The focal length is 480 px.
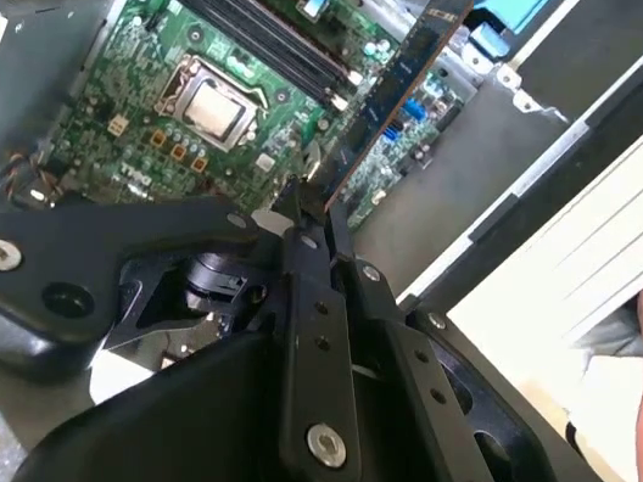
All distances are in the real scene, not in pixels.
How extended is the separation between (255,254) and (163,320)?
2.6 cm

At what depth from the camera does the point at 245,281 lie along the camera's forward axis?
10.8 cm

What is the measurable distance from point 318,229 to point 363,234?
28.2cm

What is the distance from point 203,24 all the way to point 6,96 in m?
0.145

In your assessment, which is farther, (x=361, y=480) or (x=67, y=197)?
(x=67, y=197)

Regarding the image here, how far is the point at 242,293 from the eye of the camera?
10.9 cm

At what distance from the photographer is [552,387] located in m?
0.958

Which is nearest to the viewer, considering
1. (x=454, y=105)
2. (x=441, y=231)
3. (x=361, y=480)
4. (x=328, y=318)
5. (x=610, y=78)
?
(x=361, y=480)

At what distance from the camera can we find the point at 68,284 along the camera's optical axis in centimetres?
6.9

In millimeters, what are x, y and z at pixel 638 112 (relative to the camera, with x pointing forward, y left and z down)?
(226, -146, -59)

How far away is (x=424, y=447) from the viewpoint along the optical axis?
0.237 feet

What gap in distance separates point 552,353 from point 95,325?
0.582 m

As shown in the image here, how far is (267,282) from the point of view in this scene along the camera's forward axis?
111 millimetres

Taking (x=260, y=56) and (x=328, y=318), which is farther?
(x=260, y=56)

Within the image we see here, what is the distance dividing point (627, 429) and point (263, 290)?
103.1 centimetres

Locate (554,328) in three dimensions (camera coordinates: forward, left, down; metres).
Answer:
(0.536, -0.253, 0.095)

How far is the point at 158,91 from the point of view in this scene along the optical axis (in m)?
0.356

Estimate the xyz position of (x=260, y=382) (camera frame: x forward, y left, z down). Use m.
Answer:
(0.078, 0.010, 0.023)

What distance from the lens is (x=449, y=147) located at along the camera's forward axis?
0.367 metres

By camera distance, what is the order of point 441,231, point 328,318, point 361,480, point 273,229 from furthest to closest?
point 441,231
point 273,229
point 328,318
point 361,480

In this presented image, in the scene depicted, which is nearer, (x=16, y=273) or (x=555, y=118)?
(x=16, y=273)

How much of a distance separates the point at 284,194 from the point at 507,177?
0.183 m

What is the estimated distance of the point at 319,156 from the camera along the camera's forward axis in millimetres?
333
